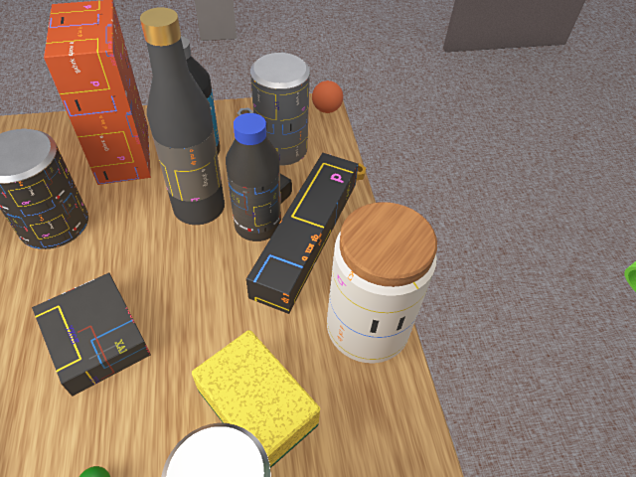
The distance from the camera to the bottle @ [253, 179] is 50 cm.
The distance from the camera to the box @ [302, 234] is 54 cm.
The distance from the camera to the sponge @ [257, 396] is 43 cm.
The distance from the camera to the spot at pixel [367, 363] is 49 cm.
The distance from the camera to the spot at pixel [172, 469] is 31 cm.
